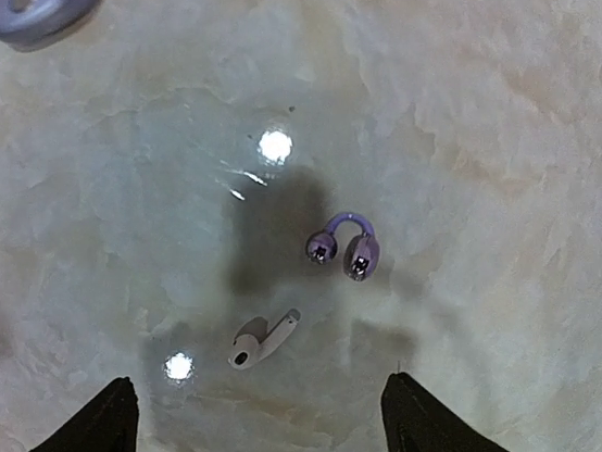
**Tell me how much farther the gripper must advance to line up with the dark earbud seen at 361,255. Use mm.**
Roughly 53 mm.

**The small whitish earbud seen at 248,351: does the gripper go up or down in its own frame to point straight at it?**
It's down.

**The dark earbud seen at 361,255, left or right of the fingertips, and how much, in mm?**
Estimate: 39 mm right.

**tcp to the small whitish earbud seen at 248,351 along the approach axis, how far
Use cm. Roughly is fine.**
It's 5 cm.

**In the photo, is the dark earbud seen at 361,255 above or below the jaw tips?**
In the photo, the dark earbud seen at 361,255 is above the jaw tips.

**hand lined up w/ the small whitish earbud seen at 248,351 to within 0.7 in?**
nope

